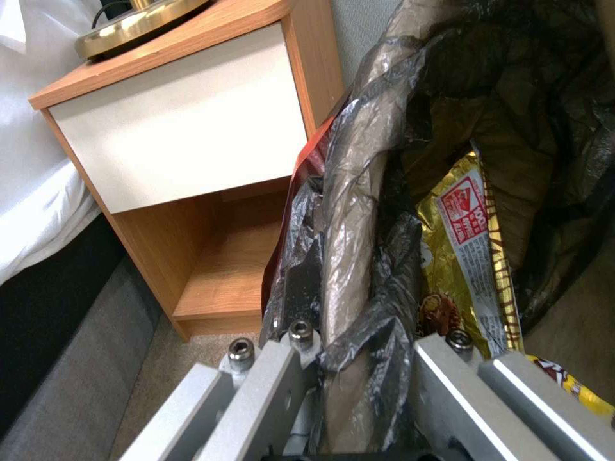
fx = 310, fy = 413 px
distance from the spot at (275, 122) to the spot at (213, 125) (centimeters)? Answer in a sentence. The distance from the spot at (275, 122) to the spot at (213, 125) is 7.7 cm.
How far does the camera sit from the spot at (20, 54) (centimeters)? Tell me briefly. The depth of the spot at (20, 54) is 38.0 cm.
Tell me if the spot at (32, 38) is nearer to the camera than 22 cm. no
